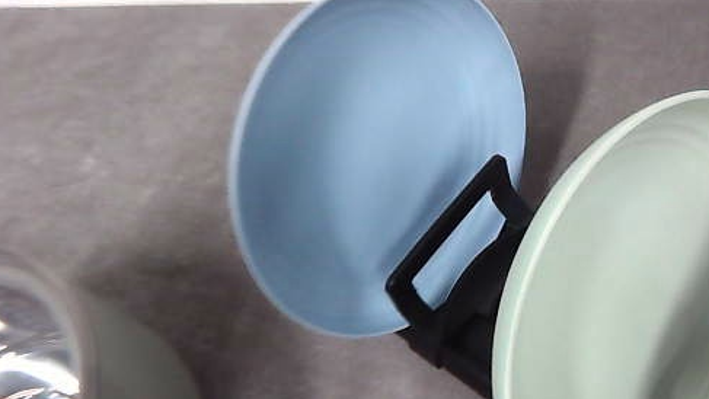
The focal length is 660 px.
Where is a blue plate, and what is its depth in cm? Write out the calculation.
Position in the image: (385, 95)
Opposite edges: (261, 287), (478, 2)
Size in pixels = sqrt((478 - 261)^2 + (287 - 2)^2) = 358 px
Physical size ≈ 19.1 cm
Distance = focal length * physical size / size in pixels = 660 * 19.1 / 358 = 35.2 cm
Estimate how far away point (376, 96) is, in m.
0.364
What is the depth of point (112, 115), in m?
0.614
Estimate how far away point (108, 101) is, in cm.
62.7
